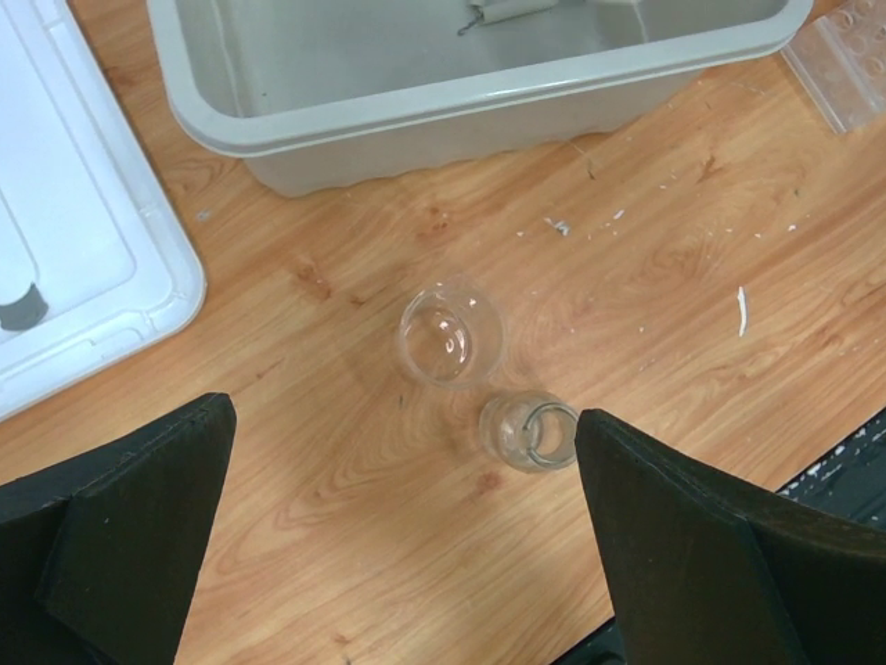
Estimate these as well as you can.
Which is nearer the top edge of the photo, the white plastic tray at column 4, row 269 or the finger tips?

the white plastic tray at column 4, row 269

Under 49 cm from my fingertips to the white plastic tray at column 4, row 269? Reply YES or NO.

YES

